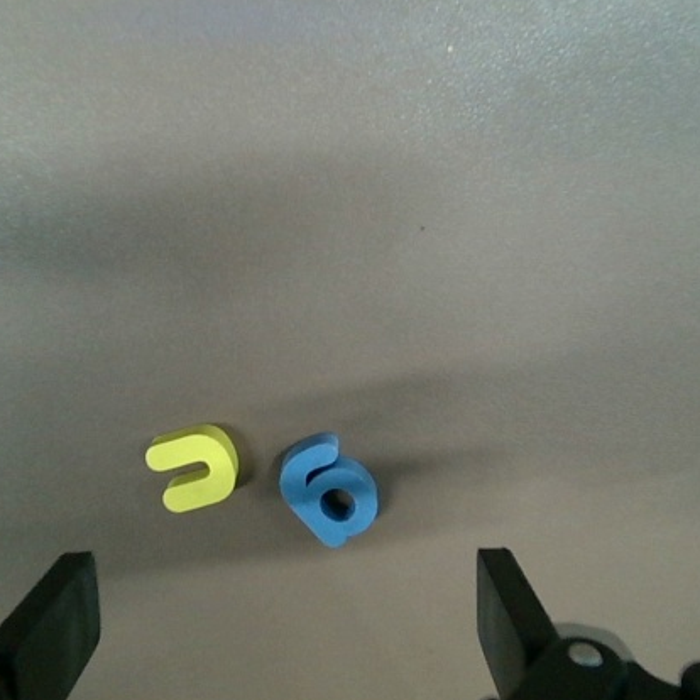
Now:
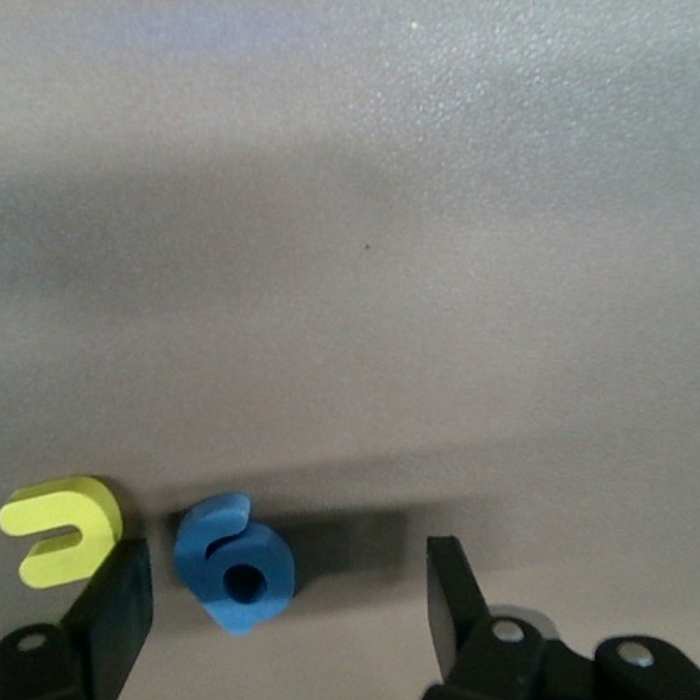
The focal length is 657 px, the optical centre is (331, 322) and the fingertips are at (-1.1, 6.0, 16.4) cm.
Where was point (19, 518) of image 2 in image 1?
[161, 457]
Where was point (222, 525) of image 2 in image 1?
[317, 457]
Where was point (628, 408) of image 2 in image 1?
[649, 348]
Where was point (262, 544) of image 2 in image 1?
[350, 473]
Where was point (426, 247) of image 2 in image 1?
[470, 225]
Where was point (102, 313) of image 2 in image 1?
[215, 294]
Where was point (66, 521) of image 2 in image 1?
[197, 458]
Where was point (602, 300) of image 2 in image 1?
[620, 259]
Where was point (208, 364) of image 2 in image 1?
[301, 329]
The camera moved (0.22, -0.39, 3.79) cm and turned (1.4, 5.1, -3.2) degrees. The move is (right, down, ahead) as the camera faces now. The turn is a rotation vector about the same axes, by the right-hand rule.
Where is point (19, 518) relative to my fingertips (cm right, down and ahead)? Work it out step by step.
Same point in image 1: (161, 457)
Lens distortion: small
With the camera's turn undone = (161, 457) rotated by (-1.4, -5.1, 3.2) degrees = (88, 466)
Parallax in x = 88 − 19 = 69 px
Pixels from centre = 88 − 331 = -243 px
Depth = (focal length × move right − pixels from centre × move ahead) ÷ parallax = (657 × 0.22 − (-243) × 3.79) ÷ 69 = (144.54 − (-920.97)) ÷ 69 = 1065.51 ÷ 69 = 15.4 cm
Right of the camera = (x − centre x) × depth ÷ focal length = (19 − 331) × 15.4 ÷ 657 = -7.3 cm
Down from the camera = (y − centre y) × depth ÷ focal length = (518 − 322) × 15.4 ÷ 657 = 4.6 cm
Offset = (right, down, depth) − fingertips = (-7.3, 4.6, 15.4) − (-1.1, 6.0, 16.4) = (-6.2, -1.4, -1.0) cm
Between the fingers? no
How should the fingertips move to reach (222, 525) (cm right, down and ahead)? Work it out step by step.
Same point in image 1: (317, 457)
Lens distortion: small
With the camera's turn undone = (317, 457) rotated by (-1.4, -5.1, 3.2) degrees = (250, 472)
Parallax in y = 472 − 525 = -53 px
Pixels from centre = 472 − 322 = 150 px
Depth = (focal length × move down − pixels from centre × move ahead) ÷ parallax = (657 × (-0.39) − 150 × 3.79) ÷ (-53) = (-256.23 − 568.5) ÷ (-53) = -824.73 ÷ (-53) = 15.6 cm
Right of the camera = (x − centre x) × depth ÷ focal length = (222 − 331) × 15.6 ÷ 657 = -2.6 cm
Down from the camera = (y − centre y) × depth ÷ focal length = (525 − 322) × 15.6 ÷ 657 = 4.8 cm
Offset = (right, down, depth) − fingertips = (-2.6, 4.8, 15.6) − (-1.1, 6.0, 16.4) = (-1.5, -1.2, -0.8) cm
Between the fingers? maybe
